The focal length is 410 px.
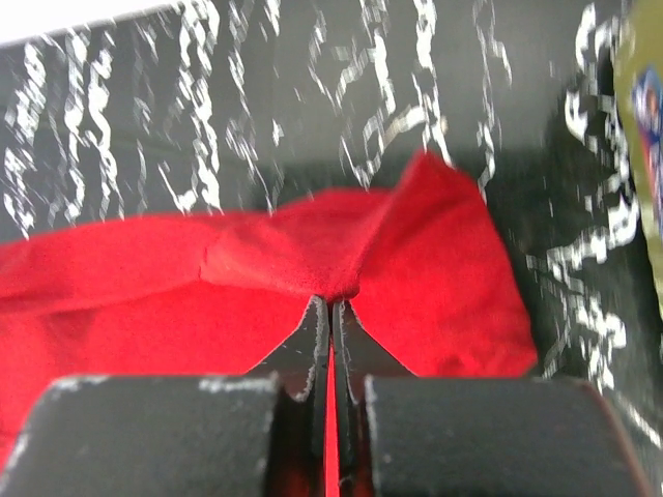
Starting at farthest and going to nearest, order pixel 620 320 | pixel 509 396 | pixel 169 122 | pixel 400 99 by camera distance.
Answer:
pixel 169 122, pixel 400 99, pixel 620 320, pixel 509 396

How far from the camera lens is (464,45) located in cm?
28.8

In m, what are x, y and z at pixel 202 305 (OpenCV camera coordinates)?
(-0.124, 0.049, 0.376)

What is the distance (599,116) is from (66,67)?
51.6cm

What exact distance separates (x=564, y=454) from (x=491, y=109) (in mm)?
293

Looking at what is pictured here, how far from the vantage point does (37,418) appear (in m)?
0.033

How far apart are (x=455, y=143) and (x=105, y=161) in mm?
359

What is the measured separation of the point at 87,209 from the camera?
0.442m

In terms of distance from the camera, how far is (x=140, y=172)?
0.410 m

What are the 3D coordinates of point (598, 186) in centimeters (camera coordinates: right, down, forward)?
(17.1, -4.3, 26.2)

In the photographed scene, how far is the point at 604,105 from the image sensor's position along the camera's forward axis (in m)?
0.258

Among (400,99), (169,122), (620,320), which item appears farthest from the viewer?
(169,122)

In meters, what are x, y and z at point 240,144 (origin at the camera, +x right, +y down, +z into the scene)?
(-0.085, -0.097, 0.363)

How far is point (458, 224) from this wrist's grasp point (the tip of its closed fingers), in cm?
16.3

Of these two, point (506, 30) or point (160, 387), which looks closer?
point (160, 387)

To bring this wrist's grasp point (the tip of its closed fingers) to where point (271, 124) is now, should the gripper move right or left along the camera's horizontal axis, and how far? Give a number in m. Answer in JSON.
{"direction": "left", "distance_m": 0.053}

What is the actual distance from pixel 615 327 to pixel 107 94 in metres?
0.501

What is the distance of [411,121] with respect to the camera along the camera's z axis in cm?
30.5

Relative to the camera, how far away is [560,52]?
265 mm

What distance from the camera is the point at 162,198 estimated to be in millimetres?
401

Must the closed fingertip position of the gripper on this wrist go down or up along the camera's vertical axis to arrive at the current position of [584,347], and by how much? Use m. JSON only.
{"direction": "down", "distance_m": 0.044}

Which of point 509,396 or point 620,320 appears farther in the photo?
point 620,320

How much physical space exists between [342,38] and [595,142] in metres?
0.201

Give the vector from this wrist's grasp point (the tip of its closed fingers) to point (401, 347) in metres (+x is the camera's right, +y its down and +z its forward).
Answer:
(0.050, 0.050, 0.149)

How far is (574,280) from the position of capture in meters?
0.270

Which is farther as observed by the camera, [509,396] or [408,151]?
[408,151]
